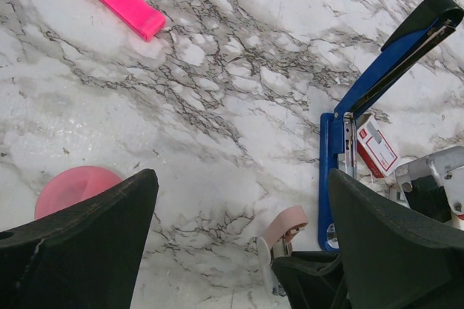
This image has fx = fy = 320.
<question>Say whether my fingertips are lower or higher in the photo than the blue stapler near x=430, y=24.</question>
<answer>Lower.</answer>
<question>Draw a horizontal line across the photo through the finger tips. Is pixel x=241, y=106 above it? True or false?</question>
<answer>True.</answer>
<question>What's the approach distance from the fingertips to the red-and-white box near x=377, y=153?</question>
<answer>14.0cm.</answer>
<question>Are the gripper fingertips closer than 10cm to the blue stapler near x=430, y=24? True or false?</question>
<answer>False.</answer>
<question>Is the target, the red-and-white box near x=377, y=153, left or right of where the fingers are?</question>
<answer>Right.</answer>
